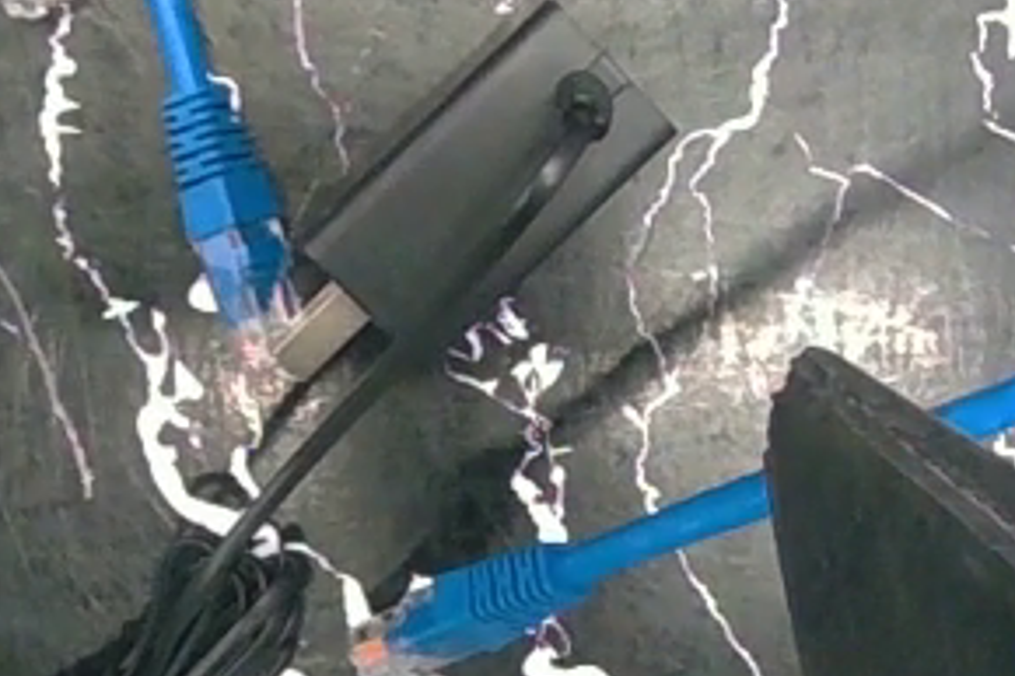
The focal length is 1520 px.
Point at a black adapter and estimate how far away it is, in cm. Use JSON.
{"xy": [463, 155], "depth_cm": 20.5}
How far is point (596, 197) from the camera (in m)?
0.206
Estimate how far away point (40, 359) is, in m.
0.245
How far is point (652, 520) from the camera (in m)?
0.211
